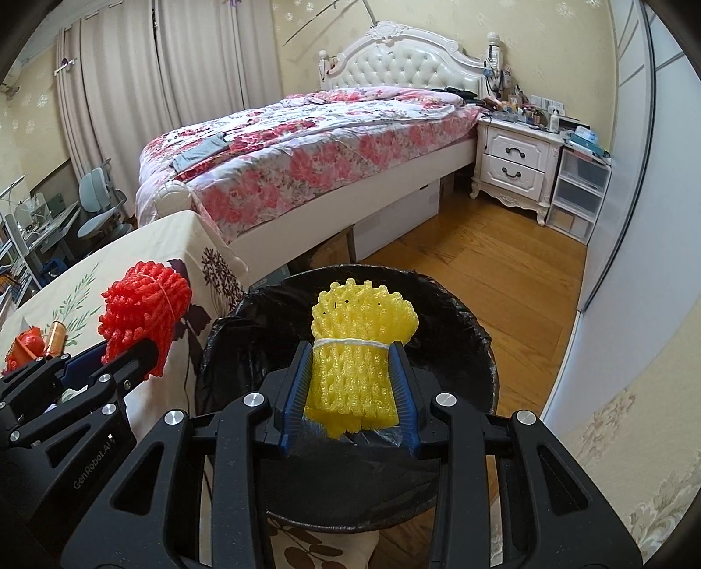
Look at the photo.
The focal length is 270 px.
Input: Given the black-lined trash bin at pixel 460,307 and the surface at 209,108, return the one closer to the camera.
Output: The black-lined trash bin at pixel 460,307.
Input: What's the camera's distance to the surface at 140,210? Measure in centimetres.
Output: 55 cm.
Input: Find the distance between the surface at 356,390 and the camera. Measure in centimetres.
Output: 10 cm.
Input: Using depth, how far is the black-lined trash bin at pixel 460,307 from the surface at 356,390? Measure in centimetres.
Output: 18 cm.
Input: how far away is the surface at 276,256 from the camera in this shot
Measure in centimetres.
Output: 83 cm.
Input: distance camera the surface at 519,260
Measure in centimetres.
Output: 113 cm.
